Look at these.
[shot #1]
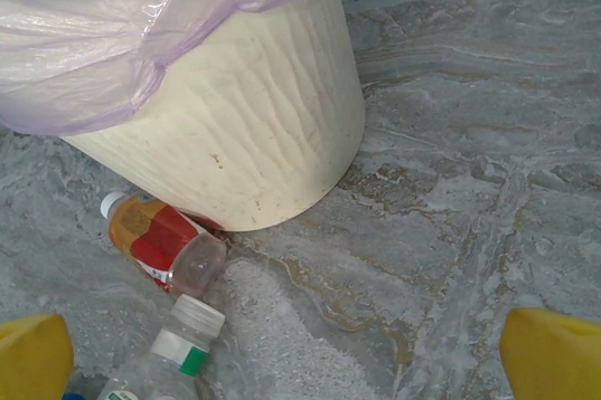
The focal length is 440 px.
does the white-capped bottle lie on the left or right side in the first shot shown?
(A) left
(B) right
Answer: A
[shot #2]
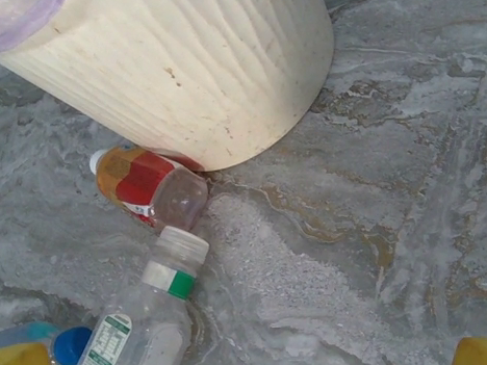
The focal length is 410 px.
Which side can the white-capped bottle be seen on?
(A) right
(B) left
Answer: B
